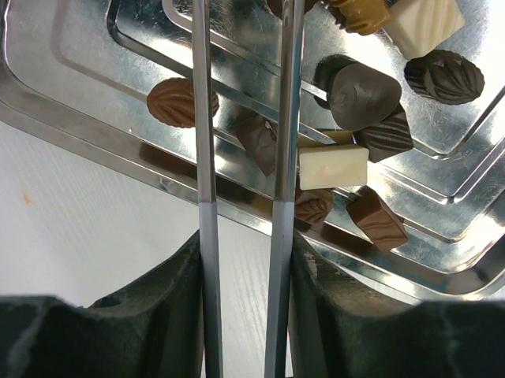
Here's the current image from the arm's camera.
Counting only the direction the gripper points, the steel tray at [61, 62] is ahead of the jaw tips by 3.2 inches.
The brown chocolate at [375, 218] lies to the gripper's right.
Taken left-right from the claw, the steel tray is located 3.8 inches to the left.
